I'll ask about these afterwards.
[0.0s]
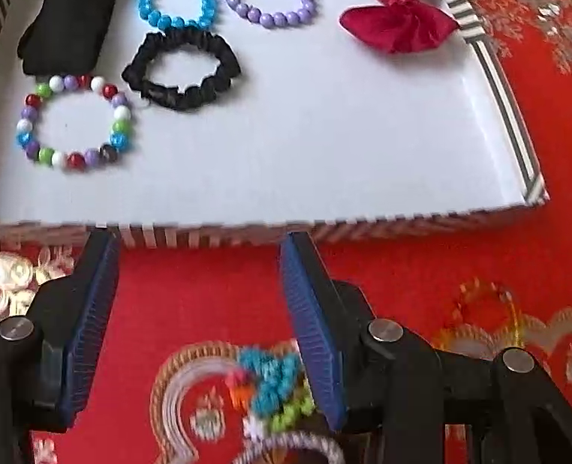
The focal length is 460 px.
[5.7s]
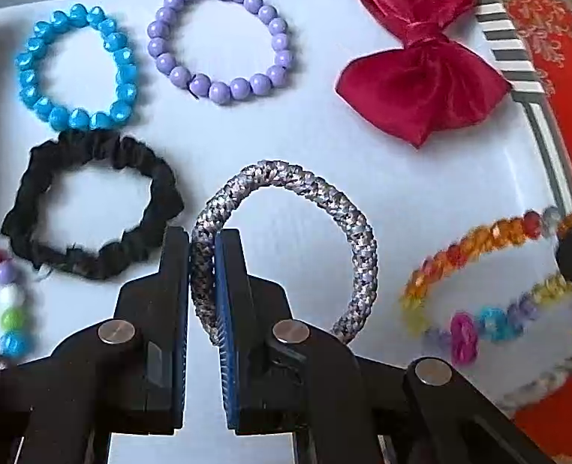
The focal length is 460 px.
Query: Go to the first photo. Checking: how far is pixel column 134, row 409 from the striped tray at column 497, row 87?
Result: Close to 28.3 cm.
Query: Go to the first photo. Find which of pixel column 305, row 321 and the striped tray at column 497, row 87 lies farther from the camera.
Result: The striped tray at column 497, row 87, it's more distant.
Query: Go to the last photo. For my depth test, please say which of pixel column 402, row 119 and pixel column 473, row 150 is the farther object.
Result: Pixel column 473, row 150 is more distant.
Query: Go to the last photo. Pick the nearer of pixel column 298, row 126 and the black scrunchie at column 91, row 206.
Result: The black scrunchie at column 91, row 206 is closer to the camera.
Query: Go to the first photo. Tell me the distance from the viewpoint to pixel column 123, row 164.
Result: Approximately 23.8 cm.
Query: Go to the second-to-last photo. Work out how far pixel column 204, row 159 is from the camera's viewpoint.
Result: About 24.9 cm from the camera.
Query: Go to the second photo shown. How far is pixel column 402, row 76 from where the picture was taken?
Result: 18.9 cm from the camera.
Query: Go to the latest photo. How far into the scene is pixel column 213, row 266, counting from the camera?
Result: Pixel column 213, row 266 sits about 12.2 cm away.
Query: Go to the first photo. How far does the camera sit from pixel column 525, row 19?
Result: Pixel column 525, row 19 sits about 35.5 cm away.
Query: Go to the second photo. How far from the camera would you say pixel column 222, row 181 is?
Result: It's about 18.4 cm away.
